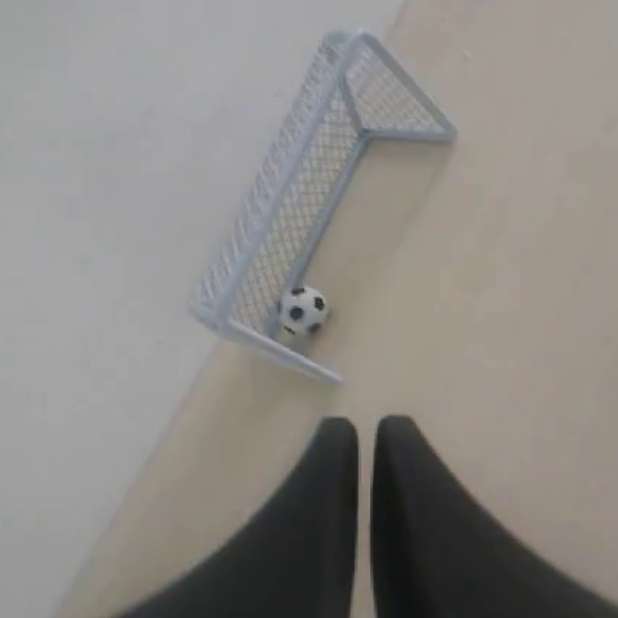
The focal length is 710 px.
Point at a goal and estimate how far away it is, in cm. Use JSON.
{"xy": [356, 100], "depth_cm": 52.3}
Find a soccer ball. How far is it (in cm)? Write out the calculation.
Location: (304, 309)
Endpoints: (280, 311), (327, 311)
Span in pixels = 327 − 280 = 47 px
Real span ≈ 3.4 cm
Depth = focal length × real span ÷ span in pixels = 710 × 3.4 ÷ 47 = 51.4 cm
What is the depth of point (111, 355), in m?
0.509
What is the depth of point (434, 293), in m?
0.461
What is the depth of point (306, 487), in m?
0.089
